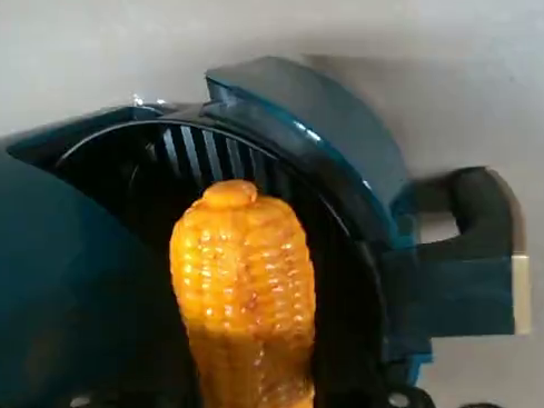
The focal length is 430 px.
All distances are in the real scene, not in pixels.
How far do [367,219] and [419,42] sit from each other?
131 mm

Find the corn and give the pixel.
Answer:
(246, 288)

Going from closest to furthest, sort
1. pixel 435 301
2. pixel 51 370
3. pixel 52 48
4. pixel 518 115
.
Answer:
pixel 51 370 < pixel 435 301 < pixel 518 115 < pixel 52 48

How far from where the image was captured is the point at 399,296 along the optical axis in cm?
17.2

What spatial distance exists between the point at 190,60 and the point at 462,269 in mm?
223

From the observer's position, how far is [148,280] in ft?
0.60

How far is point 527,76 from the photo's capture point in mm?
236

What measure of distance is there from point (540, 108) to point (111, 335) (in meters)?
0.25

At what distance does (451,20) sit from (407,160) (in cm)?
8.4

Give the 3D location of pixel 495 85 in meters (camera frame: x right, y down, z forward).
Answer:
(0.128, -0.068, 0.242)

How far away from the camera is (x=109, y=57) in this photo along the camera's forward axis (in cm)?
31.5

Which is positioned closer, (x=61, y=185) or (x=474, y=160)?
(x=61, y=185)

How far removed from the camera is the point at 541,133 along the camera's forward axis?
0.24 m

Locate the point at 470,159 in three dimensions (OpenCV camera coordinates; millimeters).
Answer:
(122, -27, 261)

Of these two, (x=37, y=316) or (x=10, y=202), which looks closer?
(x=37, y=316)

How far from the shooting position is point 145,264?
0.19 metres

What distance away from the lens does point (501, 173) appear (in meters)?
0.26

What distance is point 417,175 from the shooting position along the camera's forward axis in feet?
0.90
